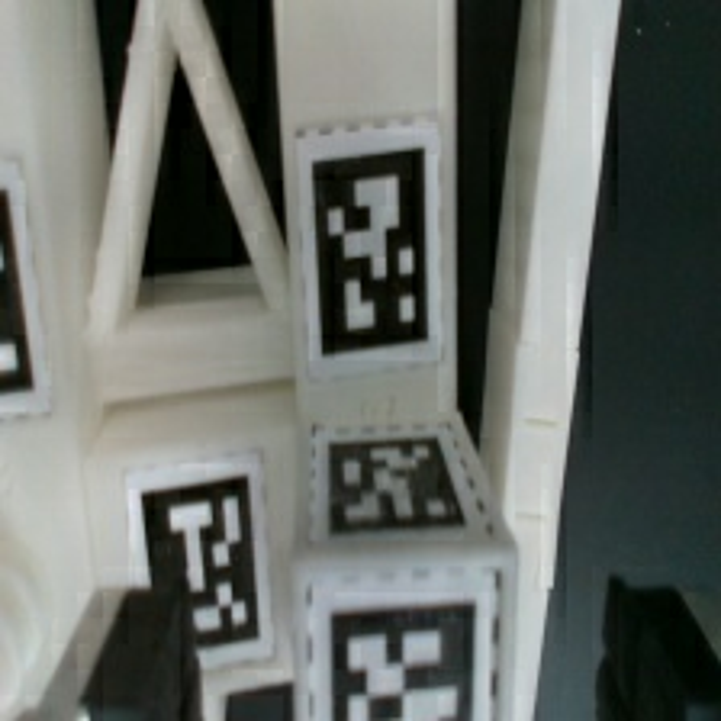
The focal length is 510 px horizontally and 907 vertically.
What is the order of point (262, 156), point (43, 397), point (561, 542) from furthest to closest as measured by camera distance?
point (561, 542) > point (262, 156) > point (43, 397)

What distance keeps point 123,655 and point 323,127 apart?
56 mm

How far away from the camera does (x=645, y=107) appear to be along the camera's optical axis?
0.191 metres

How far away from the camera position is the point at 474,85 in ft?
0.606

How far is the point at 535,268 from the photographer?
0.172m

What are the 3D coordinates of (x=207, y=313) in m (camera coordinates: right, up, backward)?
(-0.032, 0.005, -0.102)

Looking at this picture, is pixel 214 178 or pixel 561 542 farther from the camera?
pixel 561 542

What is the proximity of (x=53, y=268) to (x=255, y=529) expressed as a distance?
4.5 cm

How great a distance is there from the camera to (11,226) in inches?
3.43

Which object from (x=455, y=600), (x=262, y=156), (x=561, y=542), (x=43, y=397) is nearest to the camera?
(x=455, y=600)

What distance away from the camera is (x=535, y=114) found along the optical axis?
0.170 metres

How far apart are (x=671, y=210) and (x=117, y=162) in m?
0.194

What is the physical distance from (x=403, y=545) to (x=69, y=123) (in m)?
0.077

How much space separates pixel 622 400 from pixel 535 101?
8.4cm

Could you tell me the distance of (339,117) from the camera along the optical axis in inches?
3.50

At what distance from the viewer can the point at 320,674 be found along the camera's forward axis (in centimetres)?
6.9

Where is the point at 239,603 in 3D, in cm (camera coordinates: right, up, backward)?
(-2.6, -2.9, -10.5)

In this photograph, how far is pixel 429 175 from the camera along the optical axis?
0.092m

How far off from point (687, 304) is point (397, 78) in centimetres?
17.0

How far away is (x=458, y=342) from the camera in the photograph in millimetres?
199

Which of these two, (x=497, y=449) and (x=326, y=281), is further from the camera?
(x=497, y=449)

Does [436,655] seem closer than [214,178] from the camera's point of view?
Yes

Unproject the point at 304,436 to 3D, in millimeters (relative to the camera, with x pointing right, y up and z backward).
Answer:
(-12, -9, -98)
